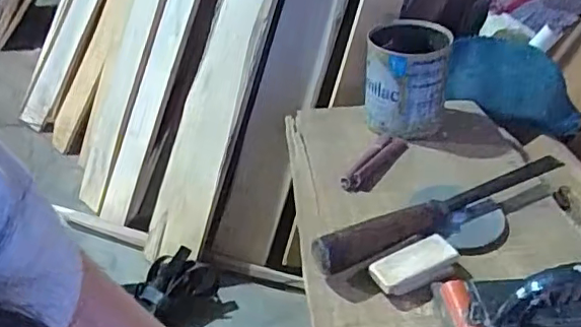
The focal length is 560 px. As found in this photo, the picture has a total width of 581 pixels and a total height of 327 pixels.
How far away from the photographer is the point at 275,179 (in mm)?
978

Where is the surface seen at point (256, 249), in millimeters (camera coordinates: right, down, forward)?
(-61, 152, 1001)

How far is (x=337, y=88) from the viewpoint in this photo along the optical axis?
1.136 meters

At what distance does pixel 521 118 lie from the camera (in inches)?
29.41

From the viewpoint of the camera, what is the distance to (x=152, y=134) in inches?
42.95

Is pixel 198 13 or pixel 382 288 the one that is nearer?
pixel 382 288

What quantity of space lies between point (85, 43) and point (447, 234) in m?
0.969

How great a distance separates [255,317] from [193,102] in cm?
39.1

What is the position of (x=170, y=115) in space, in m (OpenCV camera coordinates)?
(-0.221, -0.089, 1.047)

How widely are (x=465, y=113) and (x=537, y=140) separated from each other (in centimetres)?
10.6

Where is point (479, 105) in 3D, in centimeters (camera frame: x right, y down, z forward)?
(25.5, -7.9, 76.1)

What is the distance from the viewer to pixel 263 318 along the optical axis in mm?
909

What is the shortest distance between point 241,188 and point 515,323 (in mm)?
642

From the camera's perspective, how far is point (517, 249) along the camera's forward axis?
1.784 feet

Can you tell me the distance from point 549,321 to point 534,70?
1.327 ft

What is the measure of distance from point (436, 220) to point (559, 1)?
66.7 centimetres

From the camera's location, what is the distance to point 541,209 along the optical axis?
58.9 centimetres

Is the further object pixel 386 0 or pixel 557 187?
pixel 386 0

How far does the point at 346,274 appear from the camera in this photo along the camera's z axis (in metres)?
0.506

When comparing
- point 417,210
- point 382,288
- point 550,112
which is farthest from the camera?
point 550,112

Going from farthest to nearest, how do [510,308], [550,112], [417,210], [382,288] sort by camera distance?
[550,112]
[417,210]
[382,288]
[510,308]

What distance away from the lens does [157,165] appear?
1.075 metres

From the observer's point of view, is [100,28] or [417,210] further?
[100,28]
